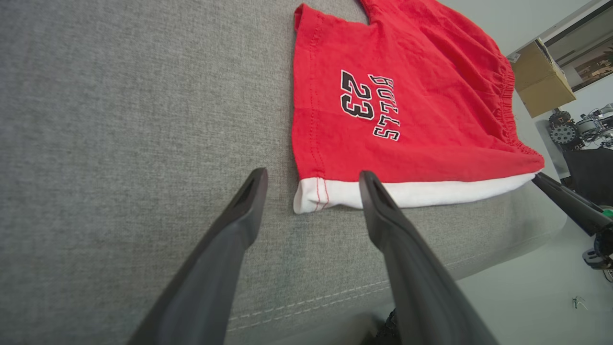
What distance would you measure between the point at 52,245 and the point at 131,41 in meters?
0.09

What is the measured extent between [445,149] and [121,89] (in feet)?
0.70

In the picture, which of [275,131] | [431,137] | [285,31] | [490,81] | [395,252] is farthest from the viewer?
[490,81]

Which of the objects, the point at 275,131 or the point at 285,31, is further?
the point at 285,31

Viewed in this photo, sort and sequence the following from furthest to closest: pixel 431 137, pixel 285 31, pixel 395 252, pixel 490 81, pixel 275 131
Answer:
1. pixel 490 81
2. pixel 431 137
3. pixel 285 31
4. pixel 275 131
5. pixel 395 252

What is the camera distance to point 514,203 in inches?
10.40

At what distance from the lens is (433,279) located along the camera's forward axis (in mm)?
61

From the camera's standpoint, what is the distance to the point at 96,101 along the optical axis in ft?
0.29

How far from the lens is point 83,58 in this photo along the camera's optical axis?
9.1 centimetres

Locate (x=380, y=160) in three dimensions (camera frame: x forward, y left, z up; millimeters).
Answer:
(155, -50, 3)

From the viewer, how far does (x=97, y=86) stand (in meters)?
0.09

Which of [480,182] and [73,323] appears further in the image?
[480,182]

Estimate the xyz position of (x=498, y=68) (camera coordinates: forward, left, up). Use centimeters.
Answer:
(24.7, -21.1, 10.6)

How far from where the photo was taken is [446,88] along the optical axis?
22.1 cm

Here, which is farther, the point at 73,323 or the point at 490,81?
the point at 490,81

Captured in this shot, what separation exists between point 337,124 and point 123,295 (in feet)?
0.42

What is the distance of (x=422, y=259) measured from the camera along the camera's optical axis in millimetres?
66

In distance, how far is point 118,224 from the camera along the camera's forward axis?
86mm

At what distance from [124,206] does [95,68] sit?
5.9 cm

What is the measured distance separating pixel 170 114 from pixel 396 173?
0.452 ft

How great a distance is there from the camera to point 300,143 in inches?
4.98

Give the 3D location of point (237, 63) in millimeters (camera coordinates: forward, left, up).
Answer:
(128, 38, 56)

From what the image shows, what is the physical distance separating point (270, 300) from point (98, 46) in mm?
136
